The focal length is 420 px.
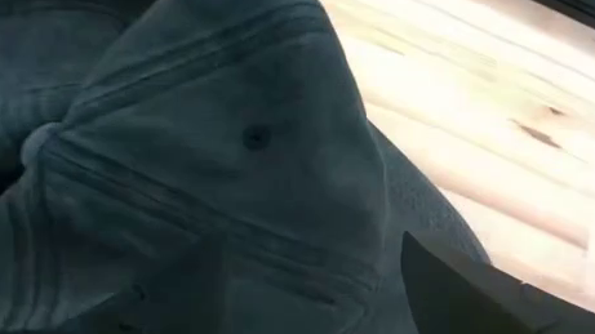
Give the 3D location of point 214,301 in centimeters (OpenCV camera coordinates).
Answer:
(-1.7, 2.8, 8.4)

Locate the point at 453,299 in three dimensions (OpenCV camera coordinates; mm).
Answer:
(30, 26, 82)

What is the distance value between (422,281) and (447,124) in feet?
0.491

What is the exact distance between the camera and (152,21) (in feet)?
0.417

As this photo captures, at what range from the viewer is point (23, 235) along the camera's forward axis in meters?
0.118

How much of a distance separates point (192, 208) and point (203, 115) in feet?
0.094

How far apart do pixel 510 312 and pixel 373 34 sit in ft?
0.613

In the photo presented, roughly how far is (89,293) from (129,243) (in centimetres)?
2.0

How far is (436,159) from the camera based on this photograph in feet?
0.724

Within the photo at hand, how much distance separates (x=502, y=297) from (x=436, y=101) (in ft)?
0.563

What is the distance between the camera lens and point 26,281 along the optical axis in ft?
0.386

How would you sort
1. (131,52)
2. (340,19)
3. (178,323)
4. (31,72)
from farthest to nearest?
(340,19) → (31,72) → (131,52) → (178,323)

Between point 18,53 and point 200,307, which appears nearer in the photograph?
point 200,307

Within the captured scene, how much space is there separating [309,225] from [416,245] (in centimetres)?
4.2

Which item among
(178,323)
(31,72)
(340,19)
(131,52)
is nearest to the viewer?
(178,323)

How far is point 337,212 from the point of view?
0.134 meters

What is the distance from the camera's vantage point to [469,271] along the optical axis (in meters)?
0.081

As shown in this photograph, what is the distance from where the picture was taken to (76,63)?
0.513 feet

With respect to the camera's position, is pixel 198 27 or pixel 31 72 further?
pixel 31 72

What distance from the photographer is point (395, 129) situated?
218mm

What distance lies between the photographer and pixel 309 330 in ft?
0.436

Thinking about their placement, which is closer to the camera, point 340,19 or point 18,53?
point 18,53

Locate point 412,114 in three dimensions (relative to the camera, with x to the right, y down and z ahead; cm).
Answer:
(6.0, -2.8, 22.3)
